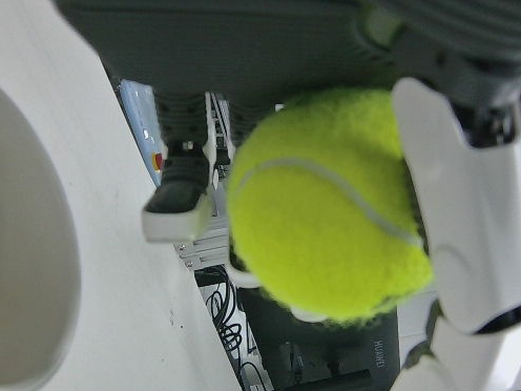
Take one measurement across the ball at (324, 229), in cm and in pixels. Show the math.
Actual span ≈ 5.1 cm
Opposite edges: (294, 100), (347, 323)
Span in pixels = √((347 − 294)² + (323 − 100)²) = 229 px
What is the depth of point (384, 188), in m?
0.095
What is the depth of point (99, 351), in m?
0.375
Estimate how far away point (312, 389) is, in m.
1.096
